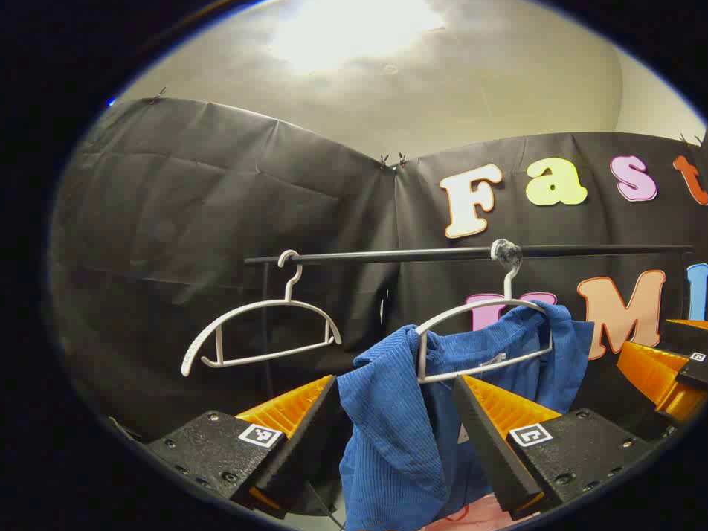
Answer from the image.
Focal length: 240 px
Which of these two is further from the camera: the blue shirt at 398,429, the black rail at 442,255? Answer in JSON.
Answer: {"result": "black rail"}
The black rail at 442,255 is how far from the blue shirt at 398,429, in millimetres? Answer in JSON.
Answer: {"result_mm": 231}
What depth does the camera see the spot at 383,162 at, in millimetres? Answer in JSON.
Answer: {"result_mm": 1051}
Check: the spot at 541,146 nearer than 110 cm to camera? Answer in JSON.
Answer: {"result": true}
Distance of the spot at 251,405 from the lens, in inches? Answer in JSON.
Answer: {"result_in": 21.3}
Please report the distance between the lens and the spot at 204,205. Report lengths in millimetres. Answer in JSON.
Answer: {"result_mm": 537}
